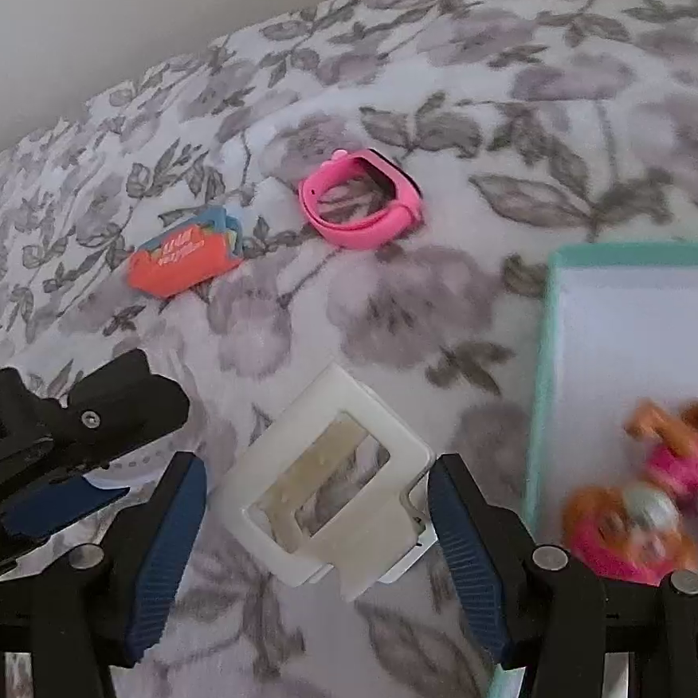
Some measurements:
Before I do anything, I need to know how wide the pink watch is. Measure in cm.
4.9

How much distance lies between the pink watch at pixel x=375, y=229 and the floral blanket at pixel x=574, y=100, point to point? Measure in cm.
12.6

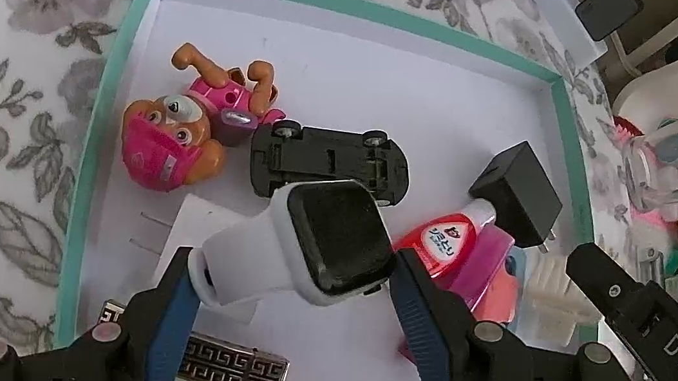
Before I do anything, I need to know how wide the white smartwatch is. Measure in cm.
2.6

